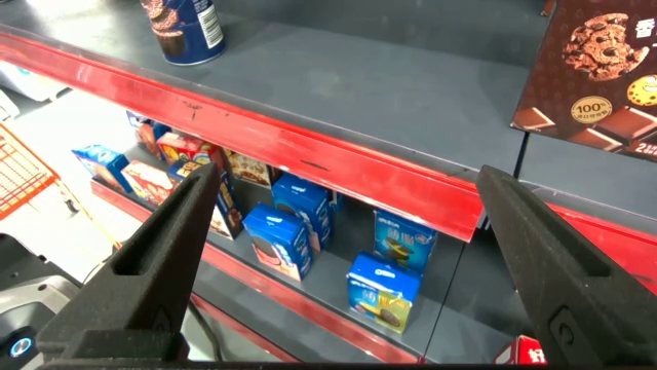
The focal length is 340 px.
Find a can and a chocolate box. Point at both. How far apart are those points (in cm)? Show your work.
Can: pixel (186, 26), depth ≈ 32.0 cm
Chocolate box: pixel (384, 284), depth ≈ 48.7 cm
Difference in the image plane ≈ 36.9 cm
Depth difference = 48.7 − 32.0 = 16.7 cm
Straight-line distance = √(difference in the image plane² + depth difference²) = √(36.9² + 16.7²) = 40.5 cm
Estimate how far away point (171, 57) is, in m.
0.345
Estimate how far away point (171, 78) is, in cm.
33.6
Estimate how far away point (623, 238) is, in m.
0.186
